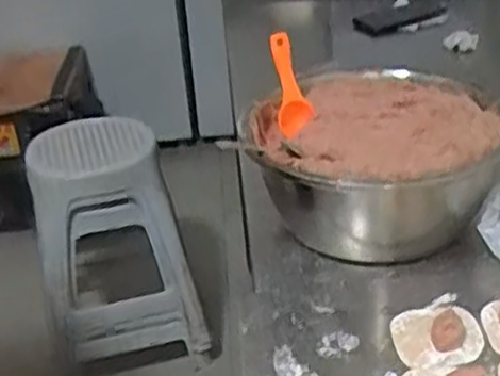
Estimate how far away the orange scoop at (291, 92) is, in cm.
85.2
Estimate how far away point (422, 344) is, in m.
0.70
